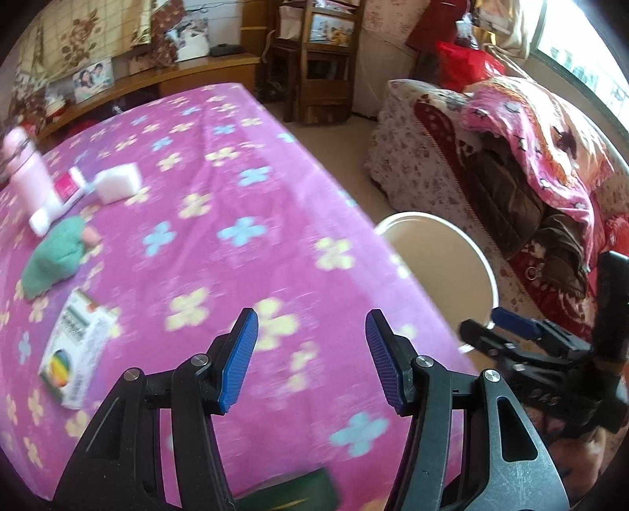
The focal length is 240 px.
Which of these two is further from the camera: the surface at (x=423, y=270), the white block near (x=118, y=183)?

That would be the surface at (x=423, y=270).

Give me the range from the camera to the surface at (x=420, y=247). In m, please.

Somewhere near 0.47 m.

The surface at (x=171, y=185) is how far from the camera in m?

Somewhere near 0.27 m.

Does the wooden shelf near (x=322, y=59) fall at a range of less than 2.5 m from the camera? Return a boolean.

True

